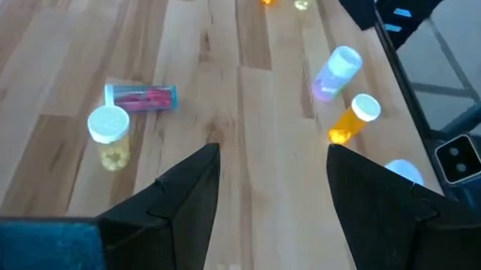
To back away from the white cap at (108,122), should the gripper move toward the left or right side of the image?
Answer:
right
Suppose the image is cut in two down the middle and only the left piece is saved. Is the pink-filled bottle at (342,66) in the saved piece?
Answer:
no
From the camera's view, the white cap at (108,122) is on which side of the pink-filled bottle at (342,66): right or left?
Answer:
left
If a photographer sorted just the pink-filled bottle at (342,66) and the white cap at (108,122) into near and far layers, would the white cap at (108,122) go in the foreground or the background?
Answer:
the foreground
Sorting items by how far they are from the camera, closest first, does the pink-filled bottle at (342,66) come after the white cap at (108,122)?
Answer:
yes
